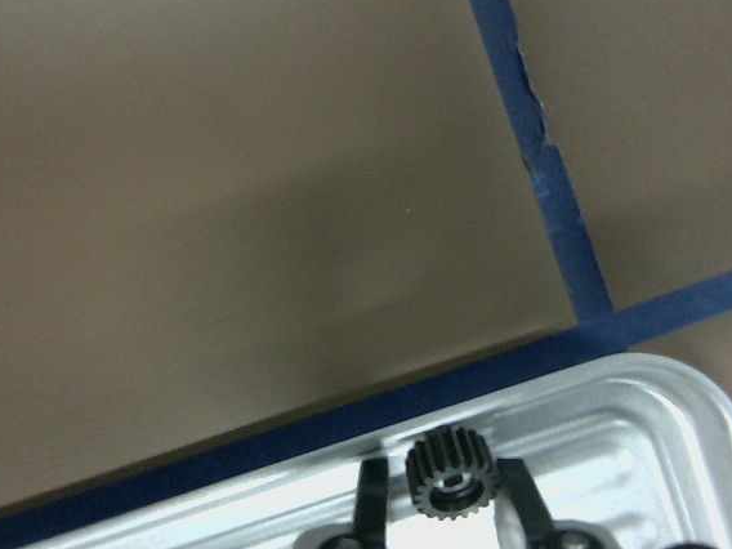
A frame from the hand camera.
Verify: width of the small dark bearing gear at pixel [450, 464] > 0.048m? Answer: no
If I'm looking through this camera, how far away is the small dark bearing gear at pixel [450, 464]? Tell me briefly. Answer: The small dark bearing gear at pixel [450, 464] appears at a camera distance of 6in.
